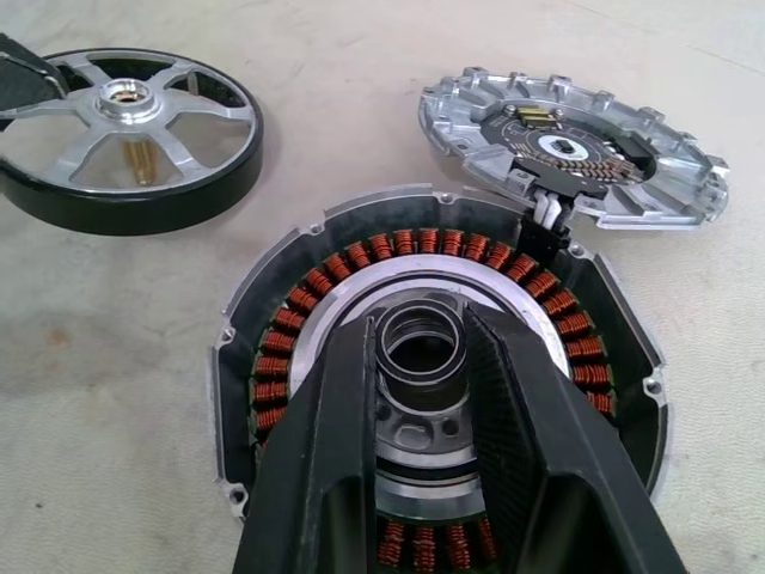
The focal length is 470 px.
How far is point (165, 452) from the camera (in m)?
0.118
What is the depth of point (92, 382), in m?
0.130
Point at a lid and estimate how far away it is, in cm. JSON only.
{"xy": [562, 148], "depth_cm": 14.6}
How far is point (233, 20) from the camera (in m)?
0.229
